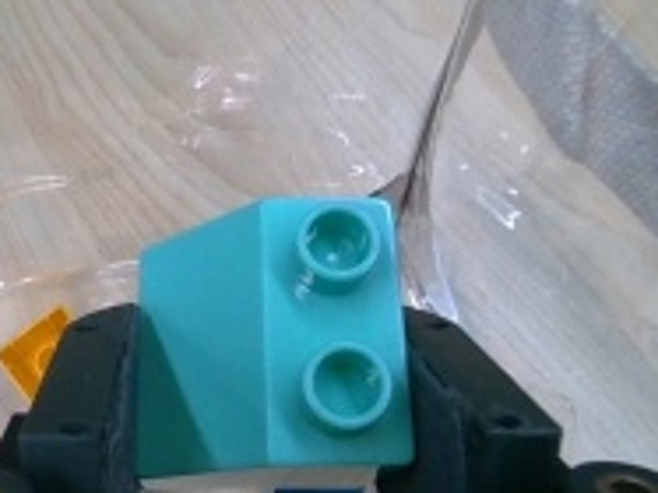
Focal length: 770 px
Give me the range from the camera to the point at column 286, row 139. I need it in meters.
0.337 meters.
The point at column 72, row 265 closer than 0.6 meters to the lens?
Yes.
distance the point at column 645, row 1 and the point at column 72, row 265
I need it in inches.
11.1 inches.
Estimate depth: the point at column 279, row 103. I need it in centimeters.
34.5 centimeters.
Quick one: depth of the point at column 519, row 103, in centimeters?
35.5 centimeters.
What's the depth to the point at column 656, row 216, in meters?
0.159 meters.
